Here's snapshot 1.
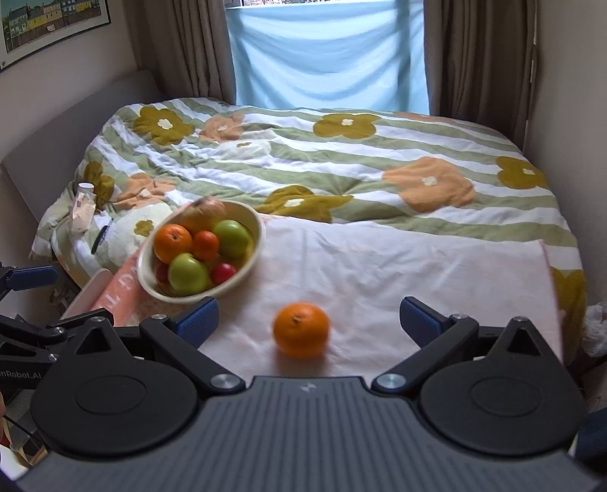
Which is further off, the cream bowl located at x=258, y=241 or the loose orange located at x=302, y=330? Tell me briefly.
It would be the cream bowl.

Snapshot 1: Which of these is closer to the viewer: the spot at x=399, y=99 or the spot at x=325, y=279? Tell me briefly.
The spot at x=325, y=279 is nearer the lens.

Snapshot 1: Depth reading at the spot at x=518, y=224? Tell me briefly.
It's roughly 23.1 inches from the lens.

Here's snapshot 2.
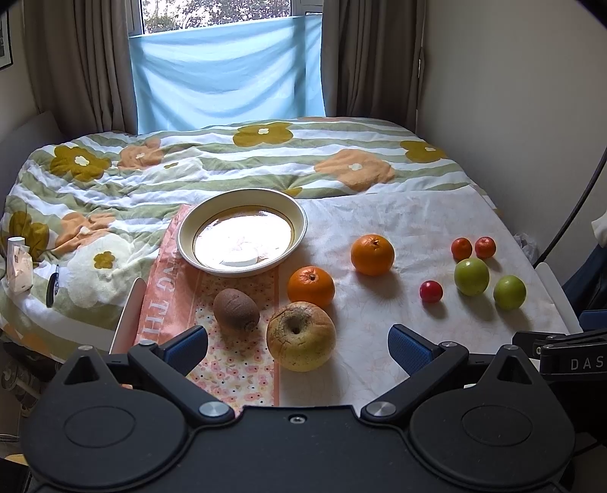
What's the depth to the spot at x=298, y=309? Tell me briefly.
It's about 11.1 inches away.

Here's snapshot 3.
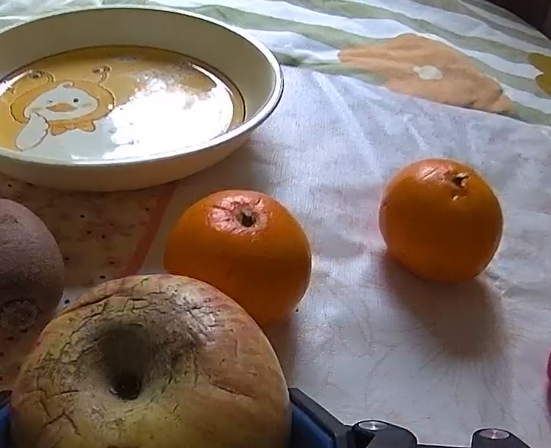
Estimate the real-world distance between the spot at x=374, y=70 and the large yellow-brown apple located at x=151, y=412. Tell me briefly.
About 31.6 inches.

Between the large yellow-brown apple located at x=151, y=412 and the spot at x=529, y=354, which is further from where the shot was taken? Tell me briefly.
Probably the spot at x=529, y=354.

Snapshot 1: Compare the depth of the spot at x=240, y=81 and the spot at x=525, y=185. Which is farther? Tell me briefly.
The spot at x=240, y=81 is more distant.

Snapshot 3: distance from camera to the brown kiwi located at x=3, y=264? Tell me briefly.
Estimated at 7.1 inches.

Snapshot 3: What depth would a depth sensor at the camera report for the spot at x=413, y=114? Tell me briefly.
Depth: 14.6 inches.

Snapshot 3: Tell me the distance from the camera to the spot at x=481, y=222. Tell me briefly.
Somewhere near 9.3 inches.

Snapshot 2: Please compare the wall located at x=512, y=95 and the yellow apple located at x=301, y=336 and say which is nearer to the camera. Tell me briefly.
The closer one is the yellow apple.

